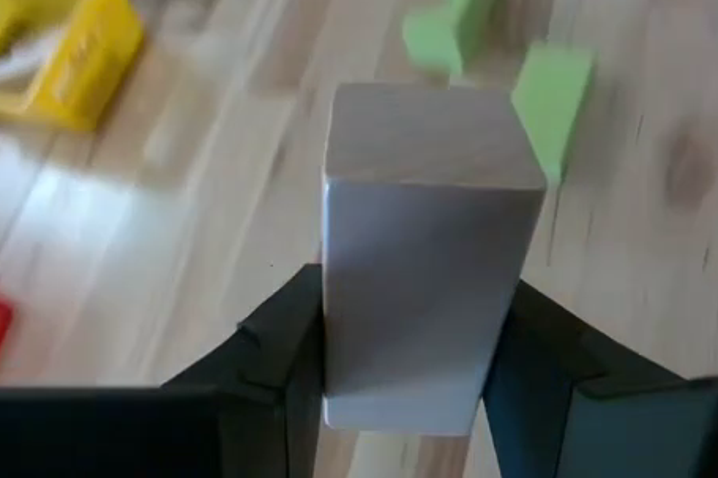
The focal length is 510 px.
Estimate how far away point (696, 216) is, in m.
0.202
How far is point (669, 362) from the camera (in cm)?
18.6
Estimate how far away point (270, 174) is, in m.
0.283
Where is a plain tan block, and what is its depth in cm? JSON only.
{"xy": [426, 268], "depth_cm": 7.5}
